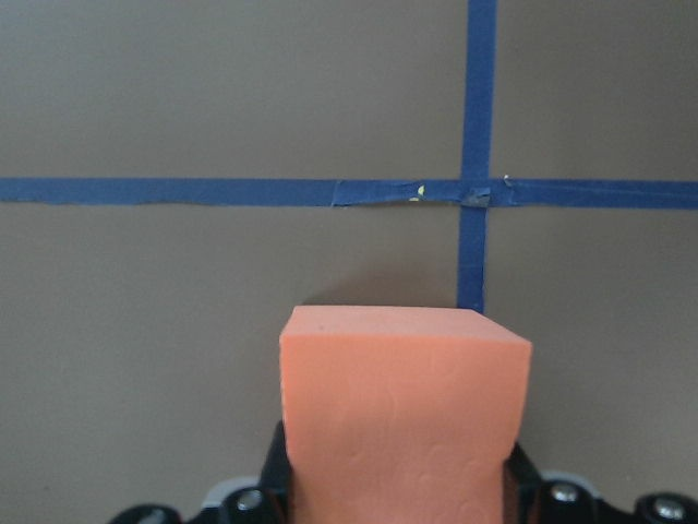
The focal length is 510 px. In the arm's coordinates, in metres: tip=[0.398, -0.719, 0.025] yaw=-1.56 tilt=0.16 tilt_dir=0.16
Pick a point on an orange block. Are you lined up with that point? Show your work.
Orange block: pixel (404, 397)
Spot straight below the gripper: (389, 446)
Offset right in the picture: about 0.003 m
Offset up in the picture: about 0.023 m
Picture right, in the arm's axes = (cos(yaw), sin(yaw)) = (cos(-1.56), sin(-1.56)) = (0.011, -1.000)
Picture up, in the arm's axes = (-sin(yaw), cos(yaw)) = (1.000, 0.011)
Move = offset right * picture right + offset up * picture up = 0.003 * (0.011, -1.000) + 0.023 * (1.000, 0.011) = (0.023, -0.003) m
Target = tip + move = (0.398, -0.719) + (0.023, -0.003) = (0.421, -0.722) m
Distance to move = sqrt(0.023^2 + (-0.003)^2) = 0.023 m
Lined up (within 0.02 m)? 0.023 >= 0.02, so no
